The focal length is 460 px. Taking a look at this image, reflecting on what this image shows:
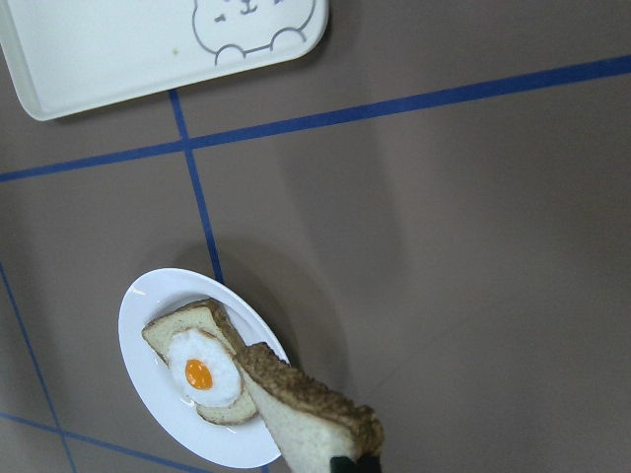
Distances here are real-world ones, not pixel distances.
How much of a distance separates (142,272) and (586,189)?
0.425 m

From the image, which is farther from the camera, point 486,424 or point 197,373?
point 197,373

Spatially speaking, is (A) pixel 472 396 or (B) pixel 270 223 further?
(B) pixel 270 223

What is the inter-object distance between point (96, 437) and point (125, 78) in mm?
509

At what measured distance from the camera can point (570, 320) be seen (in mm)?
313

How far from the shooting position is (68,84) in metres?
0.464

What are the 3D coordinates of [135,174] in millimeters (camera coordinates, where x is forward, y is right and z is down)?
(460, -183, -61)

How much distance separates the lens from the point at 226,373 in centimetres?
44.2

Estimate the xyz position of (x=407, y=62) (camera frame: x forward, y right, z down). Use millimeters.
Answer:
(312, 62, -118)

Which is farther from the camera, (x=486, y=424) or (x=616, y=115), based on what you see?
(x=486, y=424)

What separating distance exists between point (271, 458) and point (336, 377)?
0.110 metres

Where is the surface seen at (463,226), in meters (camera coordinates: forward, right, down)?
(0.328, 0.106, -0.006)

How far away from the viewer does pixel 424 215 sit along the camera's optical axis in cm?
33.8

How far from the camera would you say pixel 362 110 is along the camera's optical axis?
33.6cm

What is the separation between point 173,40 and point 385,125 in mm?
202

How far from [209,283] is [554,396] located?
0.954 feet

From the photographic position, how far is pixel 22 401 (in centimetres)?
72.3

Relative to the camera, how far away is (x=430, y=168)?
0.326 metres

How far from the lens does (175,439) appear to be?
51.2 cm

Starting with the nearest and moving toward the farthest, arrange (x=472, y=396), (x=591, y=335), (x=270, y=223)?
(x=591, y=335) < (x=472, y=396) < (x=270, y=223)

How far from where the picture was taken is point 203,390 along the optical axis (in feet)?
1.509

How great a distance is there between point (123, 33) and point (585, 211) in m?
0.404

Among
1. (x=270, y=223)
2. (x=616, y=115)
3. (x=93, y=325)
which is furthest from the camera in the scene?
(x=93, y=325)
